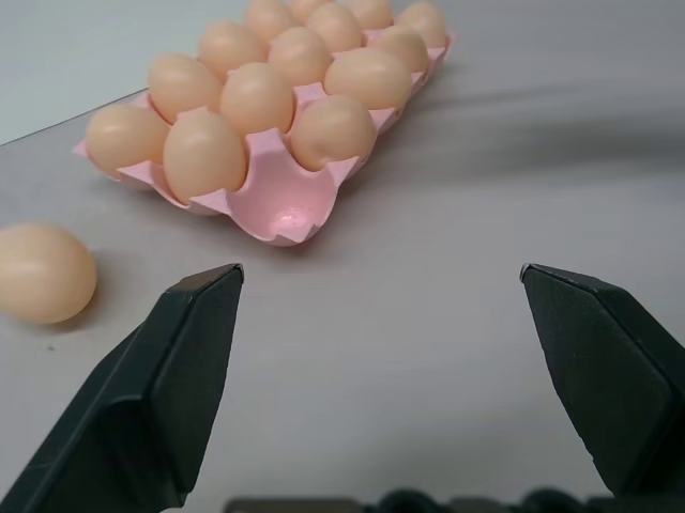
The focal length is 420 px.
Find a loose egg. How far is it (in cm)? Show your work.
Pixel: (43, 271)
Edge pixels: (49, 224), (49, 324)
Apparent span = 324 - 224 = 100 px
Actual span ≈ 4.1 cm
Depth = focal length · actual span / apparent span = 420 · 4.1 / 100 = 17.2 cm
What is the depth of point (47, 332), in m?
0.177
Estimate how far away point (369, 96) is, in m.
0.224
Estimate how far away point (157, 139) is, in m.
0.207
